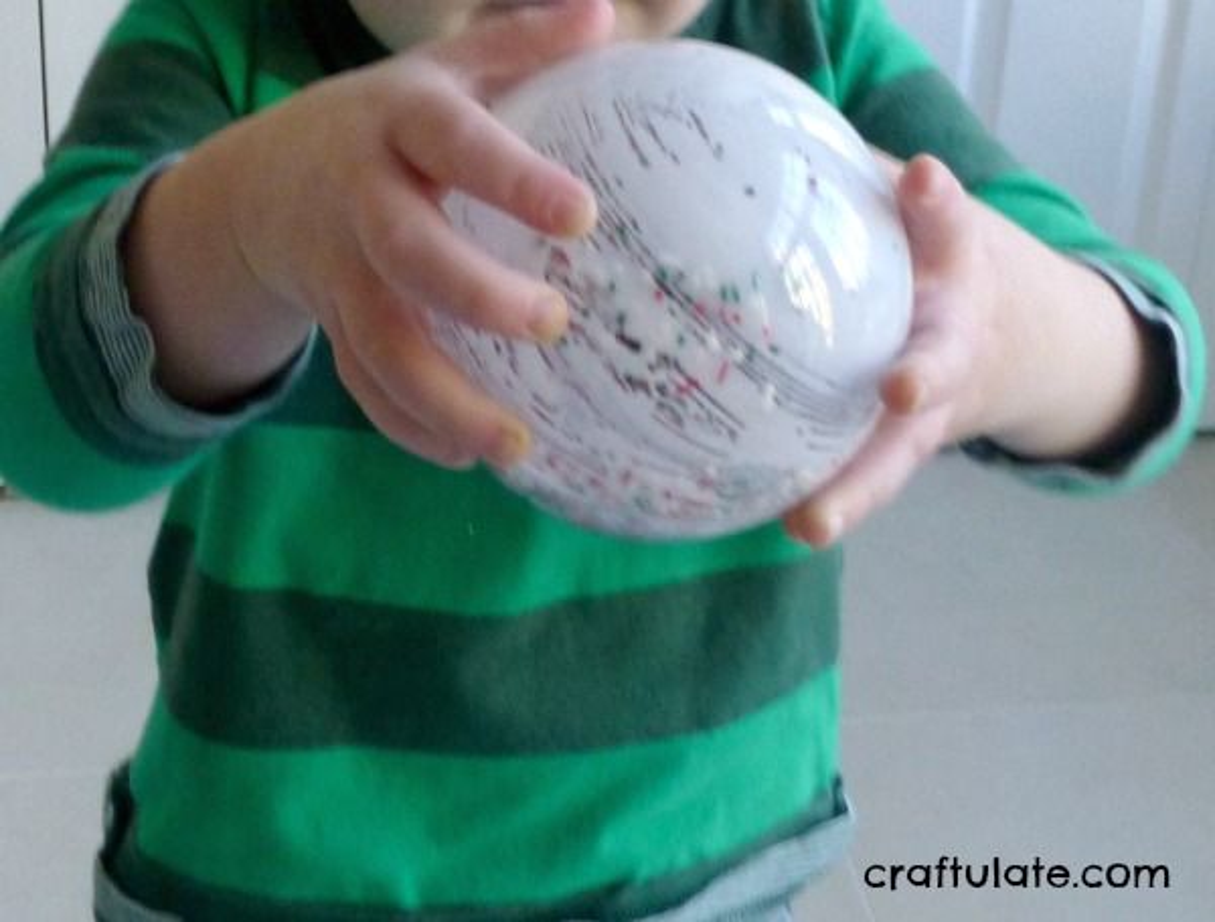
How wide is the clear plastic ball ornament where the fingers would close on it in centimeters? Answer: 11.0
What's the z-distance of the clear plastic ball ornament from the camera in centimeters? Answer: 58.0
